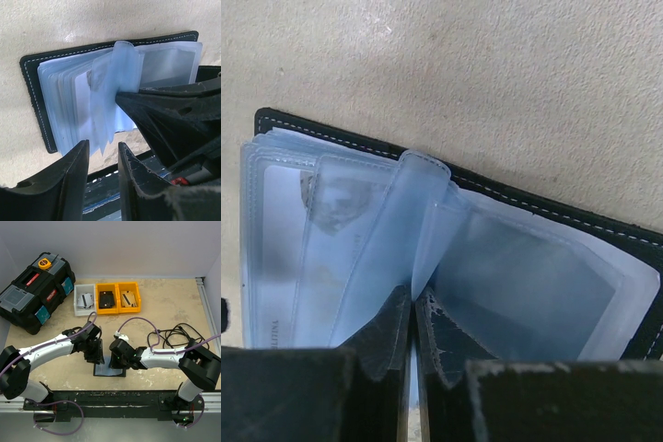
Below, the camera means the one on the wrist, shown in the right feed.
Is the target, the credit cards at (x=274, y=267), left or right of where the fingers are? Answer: left
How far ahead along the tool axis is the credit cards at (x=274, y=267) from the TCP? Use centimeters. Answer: 1.1 cm
